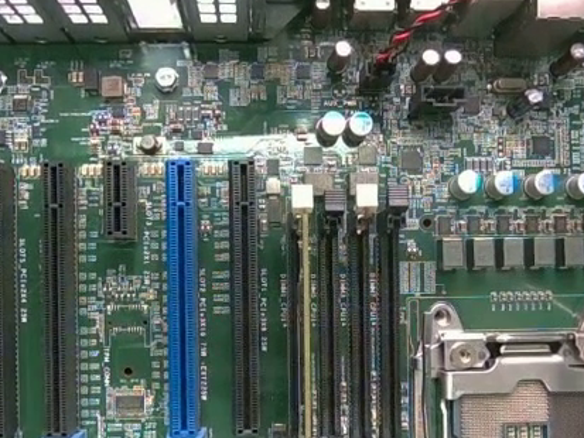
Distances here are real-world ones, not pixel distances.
The straight-line distance between the point at (492,341) and the point at (549,6) is 106 mm.
In camera coordinates, the point at (492,341) has a depth of 189 mm.
Measured from the camera, the point at (23,71) is 190 mm away.
Along the camera's viewing axis, the point at (423,55) is 189 mm out.
The Euclidean distance from the point at (423,55) to the point at (248,293) measures 97 mm.
